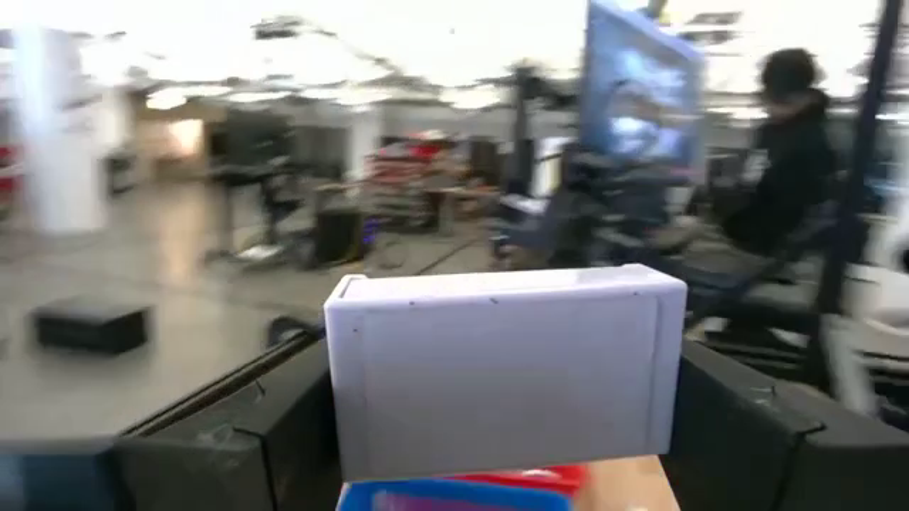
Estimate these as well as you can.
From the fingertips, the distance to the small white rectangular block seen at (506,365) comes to 30 millimetres.
